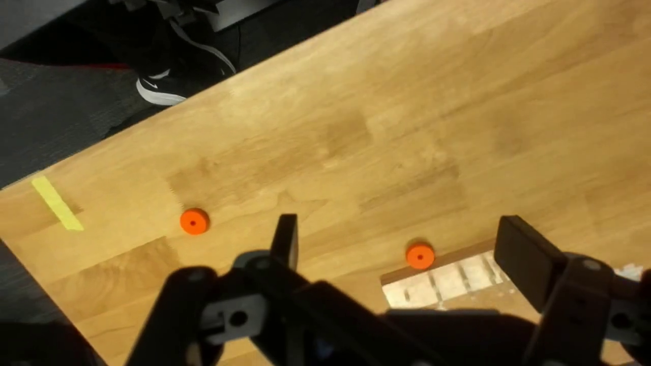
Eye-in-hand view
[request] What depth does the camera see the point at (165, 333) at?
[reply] About 8.6 centimetres.
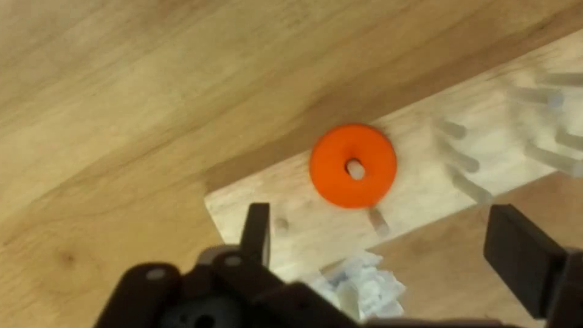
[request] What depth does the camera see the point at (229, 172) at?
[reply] About 20.8 centimetres.
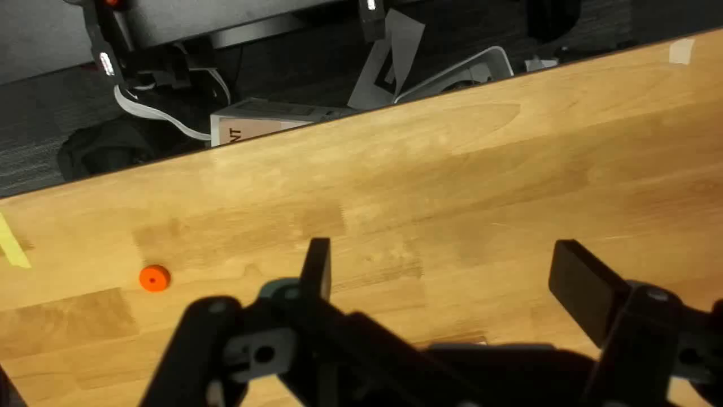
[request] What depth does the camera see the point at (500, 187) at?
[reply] About 49.7 centimetres.
